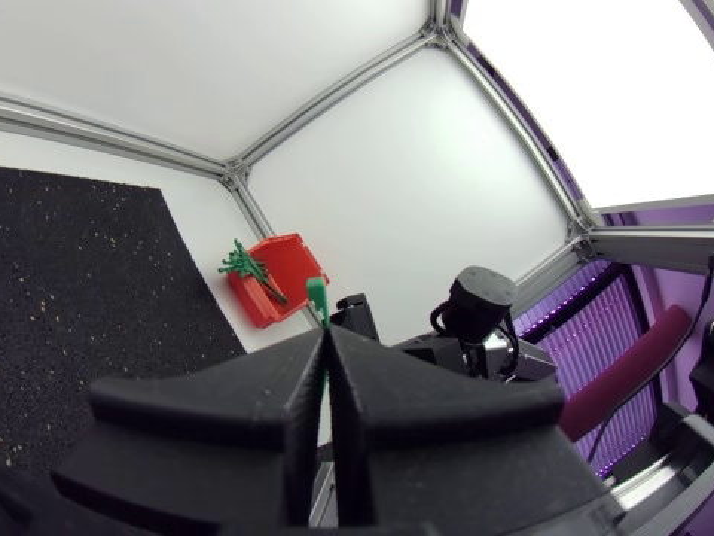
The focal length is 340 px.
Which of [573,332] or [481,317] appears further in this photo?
[573,332]

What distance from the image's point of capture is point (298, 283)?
2.641 ft

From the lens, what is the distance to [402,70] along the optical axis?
2.705 feet

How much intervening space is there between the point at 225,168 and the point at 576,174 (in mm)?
930

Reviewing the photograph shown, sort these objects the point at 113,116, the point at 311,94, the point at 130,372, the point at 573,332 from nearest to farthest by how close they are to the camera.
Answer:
the point at 130,372, the point at 113,116, the point at 311,94, the point at 573,332

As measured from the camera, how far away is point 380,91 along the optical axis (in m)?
0.84

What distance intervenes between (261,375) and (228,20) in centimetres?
59.5

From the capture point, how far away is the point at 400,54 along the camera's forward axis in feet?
2.60

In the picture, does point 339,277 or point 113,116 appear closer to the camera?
point 113,116

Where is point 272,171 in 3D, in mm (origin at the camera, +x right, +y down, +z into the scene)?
(-238, -273, 914)

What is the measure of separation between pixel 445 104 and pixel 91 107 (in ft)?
2.73

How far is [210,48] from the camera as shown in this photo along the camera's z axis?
460 mm

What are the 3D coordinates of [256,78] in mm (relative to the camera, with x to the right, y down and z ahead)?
(-211, -409, 623)

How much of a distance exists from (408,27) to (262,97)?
44.4 centimetres

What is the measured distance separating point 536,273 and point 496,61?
0.55m

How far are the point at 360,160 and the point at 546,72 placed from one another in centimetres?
53.1

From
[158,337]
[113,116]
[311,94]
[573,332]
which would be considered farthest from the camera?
[573,332]

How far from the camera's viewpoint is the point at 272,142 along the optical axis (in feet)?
2.87

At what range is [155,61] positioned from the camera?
403 mm

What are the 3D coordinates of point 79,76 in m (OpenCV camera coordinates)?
(-0.409, -0.281, 0.313)

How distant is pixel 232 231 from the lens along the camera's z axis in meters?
0.78

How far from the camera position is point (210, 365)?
0.44 m

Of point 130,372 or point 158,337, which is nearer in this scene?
point 130,372
